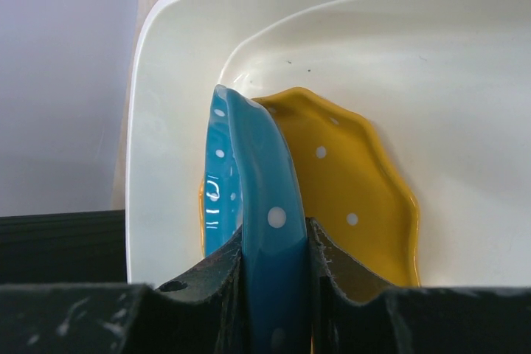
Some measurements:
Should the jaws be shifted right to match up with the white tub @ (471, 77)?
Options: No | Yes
Yes
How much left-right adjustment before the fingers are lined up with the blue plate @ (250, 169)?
1.1cm to the left
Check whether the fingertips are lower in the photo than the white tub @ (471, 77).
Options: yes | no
yes
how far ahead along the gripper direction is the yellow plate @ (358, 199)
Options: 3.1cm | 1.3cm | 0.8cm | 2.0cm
3.1cm
